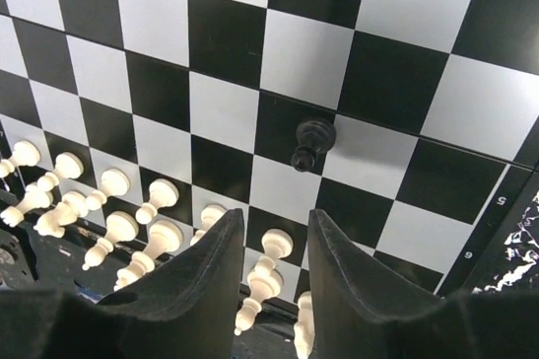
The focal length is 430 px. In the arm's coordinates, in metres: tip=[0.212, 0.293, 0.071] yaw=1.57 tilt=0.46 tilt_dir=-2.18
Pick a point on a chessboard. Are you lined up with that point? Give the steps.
Chessboard: at (169, 37)
Where the gripper would land: (312, 160)
Offset right in the image: about -0.060 m
Offset up in the image: about 0.046 m
Image right, in the arm's axes = (cos(yaw), sin(yaw)) = (cos(1.57), sin(1.57)) = (0.001, 1.000)
Image up, in the arm's axes = (-sin(yaw), cos(yaw)) = (-1.000, 0.001)
Move = offset right * image right + offset up * image up = -0.060 * (0.001, 1.000) + 0.046 * (-1.000, 0.001) = (-0.046, -0.060) m
Goal = tip + move = (0.212, 0.293) + (-0.046, -0.060) = (0.166, 0.233) m
Distance to move = sqrt((-0.046)^2 + (-0.060)^2) = 0.076 m
Lined up (within 0.02 m)? 0.076 >= 0.02, so no
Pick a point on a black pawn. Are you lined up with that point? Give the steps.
Black pawn: at (314, 129)
Where the gripper would land: (312, 160)
Offset right in the image: about 0.002 m
Offset up in the image: about 0.017 m
Image right, in the arm's axes = (cos(yaw), sin(yaw)) = (cos(1.57), sin(1.57)) = (0.001, 1.000)
Image up, in the arm's axes = (-sin(yaw), cos(yaw)) = (-1.000, 0.001)
Move = offset right * image right + offset up * image up = 0.002 * (0.001, 1.000) + 0.017 * (-1.000, 0.001) = (-0.017, 0.002) m
Goal = tip + move = (0.212, 0.293) + (-0.017, 0.002) = (0.195, 0.295) m
Distance to move = sqrt((-0.017)^2 + 0.002^2) = 0.017 m
Lined up (within 0.02 m)? 0.017 < 0.02, so yes
